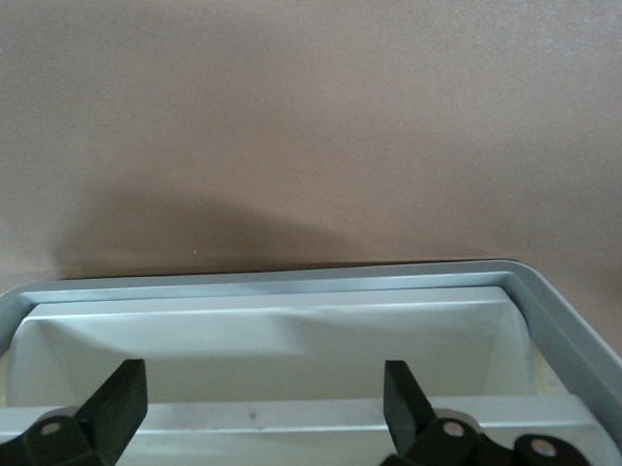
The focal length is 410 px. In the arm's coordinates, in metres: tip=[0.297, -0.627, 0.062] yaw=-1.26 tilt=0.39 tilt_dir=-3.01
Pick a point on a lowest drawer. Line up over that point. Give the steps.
Lowest drawer: at (268, 336)
Going straight down, the gripper lands at: (265, 384)
Error right in the image ≈ -0.004 m
Error up in the image ≈ -0.013 m (measured in the arm's xy plane; from this camera angle, the point appears above the landing spot)
Image right, in the arm's axes = (cos(yaw), sin(yaw)) = (cos(-1.26), sin(-1.26)) = (0.306, -0.952)
Image up, in the arm's axes = (-sin(yaw), cos(yaw)) = (0.952, 0.306)
Move = error right * image right + error up * image up = -0.004 * (0.306, -0.952) + (-0.013) * (0.952, 0.306) = (-0.014, 0.000) m
Target = tip + move = (0.297, -0.627) + (-0.014, 0.000) = (0.283, -0.627) m
Length of the move = sqrt((-0.014)^2 + 0.000^2) = 0.014 m
Lined up to begin with (within 0.02 m)? 0.014 < 0.02, so yes
